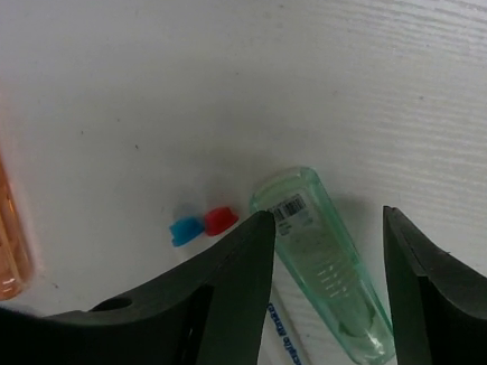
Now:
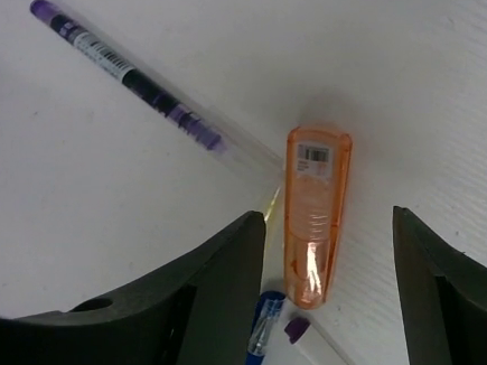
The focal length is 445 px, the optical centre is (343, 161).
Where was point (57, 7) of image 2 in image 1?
out of view
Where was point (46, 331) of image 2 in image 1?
on the gripper
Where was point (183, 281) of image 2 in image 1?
on the gripper
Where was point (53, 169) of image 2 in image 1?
out of view
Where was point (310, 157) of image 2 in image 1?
moved
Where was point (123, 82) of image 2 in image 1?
out of view
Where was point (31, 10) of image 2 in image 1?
out of view
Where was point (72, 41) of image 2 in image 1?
out of view
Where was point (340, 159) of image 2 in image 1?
moved
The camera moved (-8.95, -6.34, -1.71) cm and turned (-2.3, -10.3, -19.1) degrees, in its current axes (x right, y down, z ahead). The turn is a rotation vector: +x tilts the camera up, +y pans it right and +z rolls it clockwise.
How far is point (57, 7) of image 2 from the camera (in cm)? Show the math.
Same point in image 1: out of view, so can't triangulate
Depth ≈ 20.6 cm
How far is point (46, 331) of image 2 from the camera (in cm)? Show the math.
Same point in image 1: it moves with the camera, so can't triangulate
Depth ≈ 4.2 cm
